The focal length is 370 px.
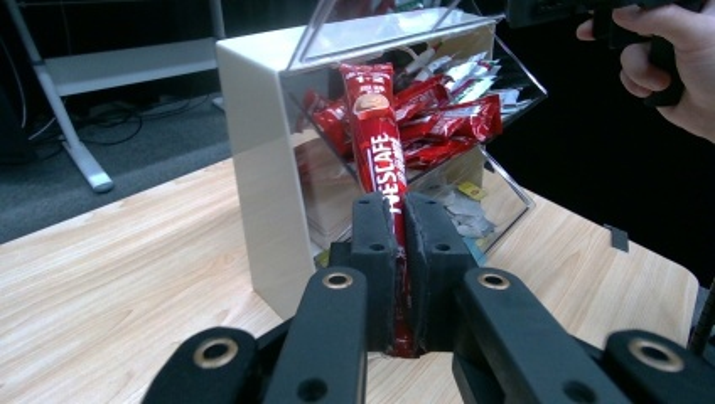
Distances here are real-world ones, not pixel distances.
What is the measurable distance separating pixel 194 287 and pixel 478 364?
37.2 cm

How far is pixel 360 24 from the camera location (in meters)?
0.209

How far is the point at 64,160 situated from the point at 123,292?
1.592 metres

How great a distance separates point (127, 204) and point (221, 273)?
0.580 ft

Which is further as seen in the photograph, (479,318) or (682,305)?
(682,305)

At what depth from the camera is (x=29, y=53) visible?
133.1cm

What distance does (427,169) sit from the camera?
0.227 meters

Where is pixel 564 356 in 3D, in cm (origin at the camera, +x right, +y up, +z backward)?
(2.9, -2.2, -5.1)

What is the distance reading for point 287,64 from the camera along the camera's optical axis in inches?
7.79

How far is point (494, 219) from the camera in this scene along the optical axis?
1.387 ft

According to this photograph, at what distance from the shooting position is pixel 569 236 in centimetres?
50.5

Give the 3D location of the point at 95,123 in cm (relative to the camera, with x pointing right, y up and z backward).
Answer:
(-131.2, 39.4, -181.5)

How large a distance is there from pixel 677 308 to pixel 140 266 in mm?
609

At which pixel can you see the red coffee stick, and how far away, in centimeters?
(376, 133), 14.0 centimeters

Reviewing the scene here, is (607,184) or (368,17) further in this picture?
(607,184)

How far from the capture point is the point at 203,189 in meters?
0.504

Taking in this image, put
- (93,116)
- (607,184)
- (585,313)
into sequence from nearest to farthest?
(585,313) → (607,184) → (93,116)

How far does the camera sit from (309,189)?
0.245 meters
